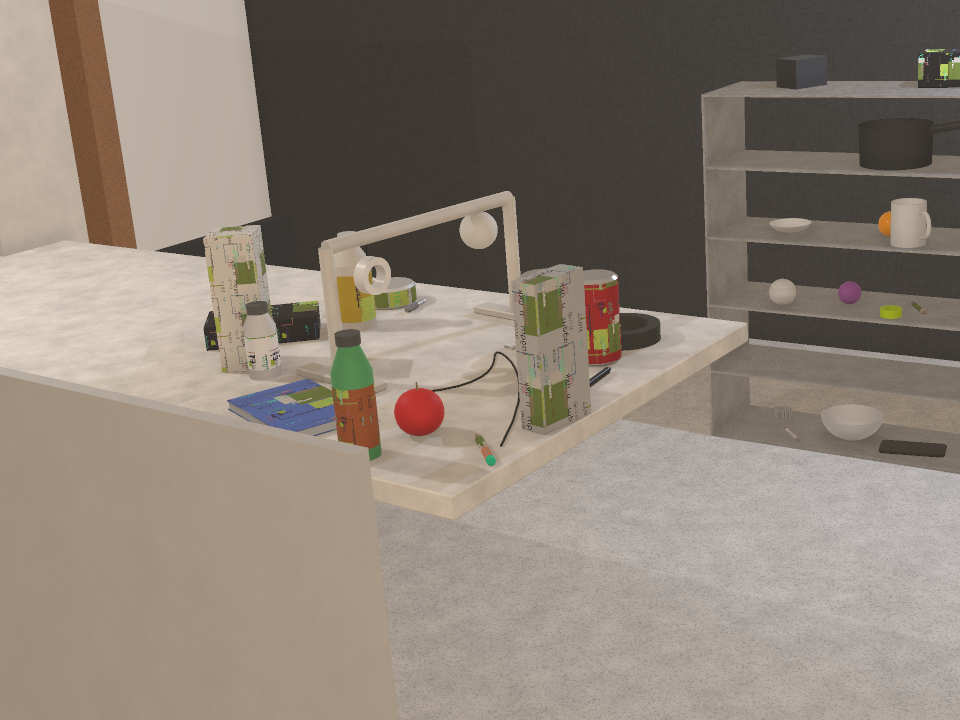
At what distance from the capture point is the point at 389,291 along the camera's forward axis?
221.6 cm

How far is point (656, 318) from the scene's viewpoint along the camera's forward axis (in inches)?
77.97

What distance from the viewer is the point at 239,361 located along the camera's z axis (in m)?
1.968

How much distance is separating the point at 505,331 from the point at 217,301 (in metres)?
0.430

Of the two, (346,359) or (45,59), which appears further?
(45,59)

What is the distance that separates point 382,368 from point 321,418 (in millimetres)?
235

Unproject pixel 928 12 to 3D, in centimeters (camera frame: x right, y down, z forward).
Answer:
(124.1, -96.1, 378.2)

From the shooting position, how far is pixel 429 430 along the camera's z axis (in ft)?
5.414

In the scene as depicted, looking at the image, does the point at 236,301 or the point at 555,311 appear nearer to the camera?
the point at 555,311

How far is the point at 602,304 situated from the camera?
183.8 centimetres

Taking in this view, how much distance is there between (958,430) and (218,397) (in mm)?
2297

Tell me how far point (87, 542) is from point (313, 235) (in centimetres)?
373.1

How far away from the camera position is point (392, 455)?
1614 mm

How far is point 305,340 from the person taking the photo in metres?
2.096

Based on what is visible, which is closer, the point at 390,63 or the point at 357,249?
the point at 357,249

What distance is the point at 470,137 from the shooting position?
4.777 meters

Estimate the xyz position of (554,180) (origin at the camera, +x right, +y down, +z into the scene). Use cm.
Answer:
(25.3, -60.9, 463.4)
